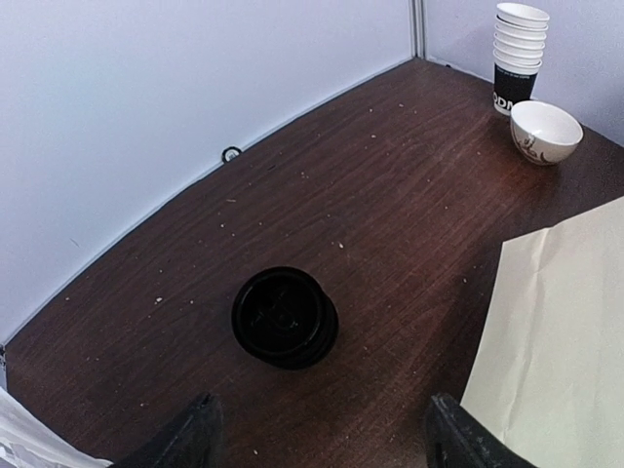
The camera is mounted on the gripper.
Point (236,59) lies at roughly 48.5 cm from the camera.
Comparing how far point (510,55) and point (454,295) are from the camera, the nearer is point (454,295).
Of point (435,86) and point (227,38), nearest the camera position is point (227,38).
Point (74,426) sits 30.1 cm from the camera.
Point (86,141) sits 39.9 cm from the camera.
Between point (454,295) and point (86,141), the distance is 55.1 cm.
